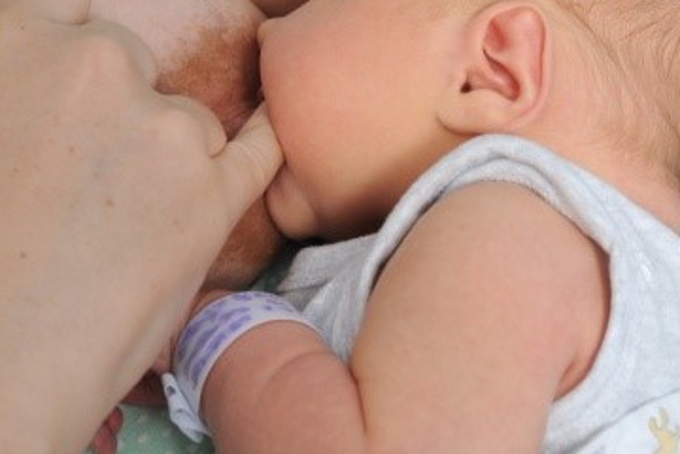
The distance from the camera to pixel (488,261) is 43 centimetres.
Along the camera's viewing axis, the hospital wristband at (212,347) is 45 centimetres out.
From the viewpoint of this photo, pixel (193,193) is 44 centimetres away.
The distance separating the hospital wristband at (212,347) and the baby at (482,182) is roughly 8 centimetres.
